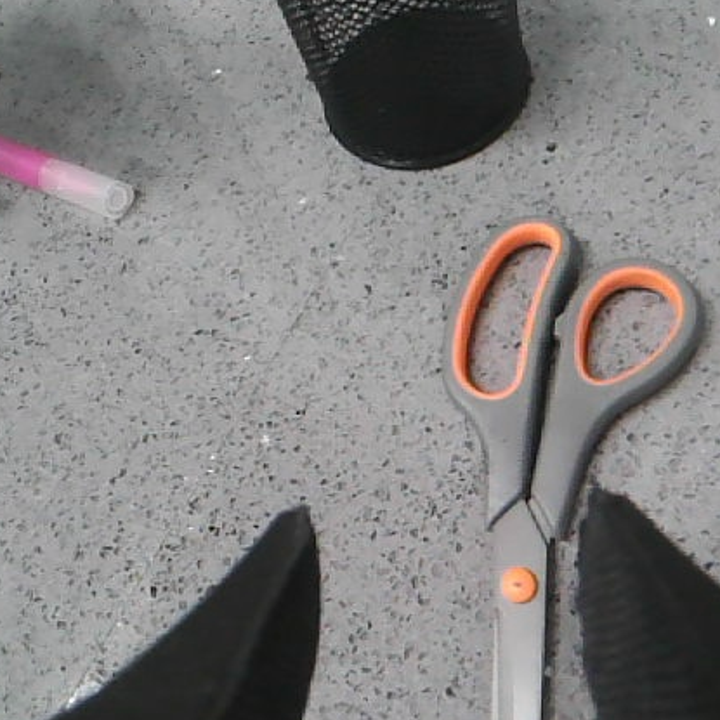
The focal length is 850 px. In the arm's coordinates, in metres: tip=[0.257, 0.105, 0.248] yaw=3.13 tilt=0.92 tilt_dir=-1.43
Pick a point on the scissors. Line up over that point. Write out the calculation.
Scissors: pixel (538, 406)
Going straight down, the gripper lands at: (555, 704)
Gap right in the image ≈ 0.003 m
Gap up in the image ≈ 0.081 m
Image right, in the arm's axes = (cos(yaw), sin(yaw)) = (cos(3.13), sin(3.13)) = (-1.000, 0.012)
Image up, in the arm's axes = (-sin(yaw), cos(yaw)) = (-0.012, -1.000)
Move = gap right * image right + gap up * image up = 0.003 * (-1.000, 0.012) + 0.081 * (-0.012, -1.000) = (-0.004, -0.081) m
Goal = tip + move = (0.257, 0.105) + (-0.004, -0.081) = (0.253, 0.024) m
Length of the move = sqrt((-0.004)^2 + (-0.081)^2) = 0.081 m
Lined up before the move (within 0.02 m)? 0.081 >= 0.02, so no
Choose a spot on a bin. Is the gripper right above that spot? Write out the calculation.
Bin: pixel (398, 40)
Going straight down, the gripper lands at: (555, 704)
Gap right in the image ≈ -0.027 m
Gap up in the image ≈ 0.191 m
Image right, in the arm's axes = (cos(yaw), sin(yaw)) = (cos(3.13), sin(3.13)) = (-1.000, 0.012)
Image up, in the arm's axes = (-sin(yaw), cos(yaw)) = (-0.012, -1.000)
Move = gap right * image right + gap up * image up = -0.027 * (-1.000, 0.012) + 0.191 * (-0.012, -1.000) = (0.025, -0.191) m
Goal = tip + move = (0.257, 0.105) + (0.025, -0.191) = (0.282, -0.086) m
Length of the move = sqrt(0.025^2 + (-0.191)^2) = 0.193 m
Lined up (within 0.02 m)? 0.193 >= 0.02, so no
